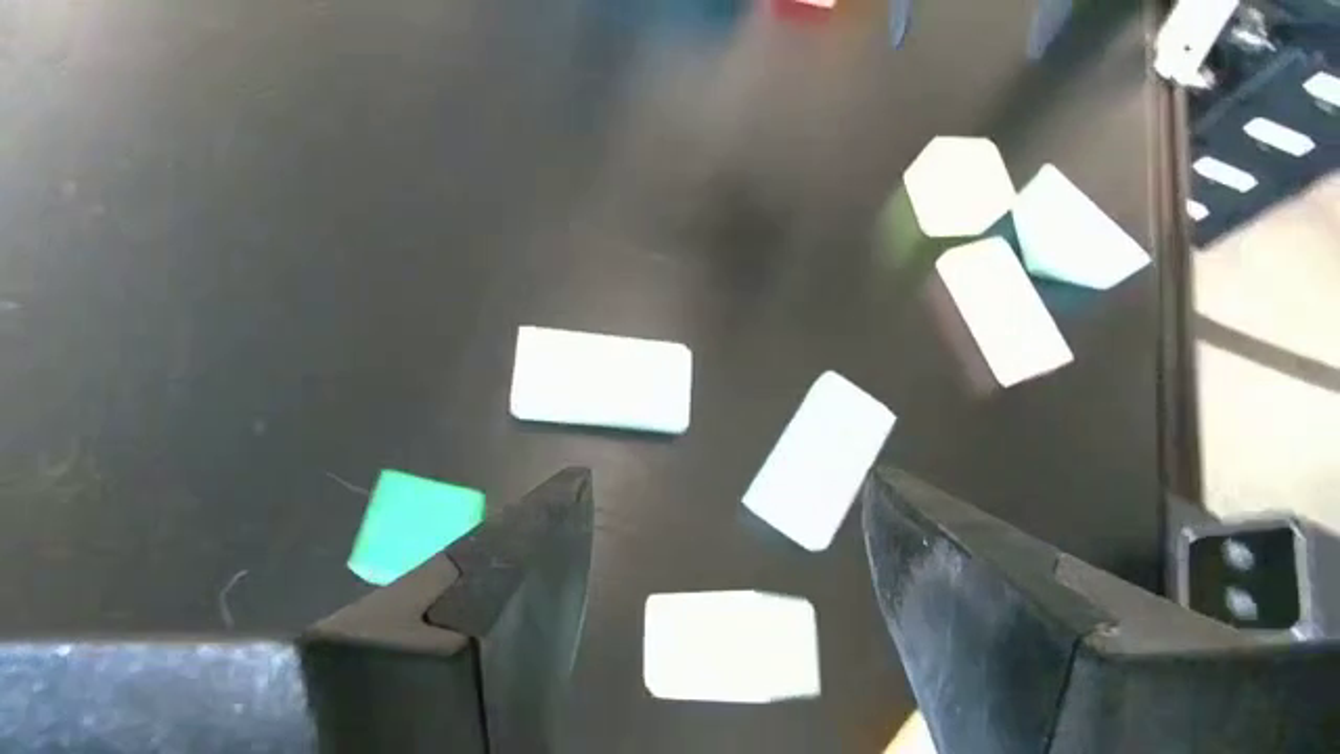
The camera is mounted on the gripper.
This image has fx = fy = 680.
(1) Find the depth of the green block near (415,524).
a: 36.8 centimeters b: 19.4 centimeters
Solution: b
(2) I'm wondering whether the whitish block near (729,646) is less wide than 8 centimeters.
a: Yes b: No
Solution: a
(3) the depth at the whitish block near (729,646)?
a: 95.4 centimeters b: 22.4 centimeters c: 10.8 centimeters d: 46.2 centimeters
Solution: b
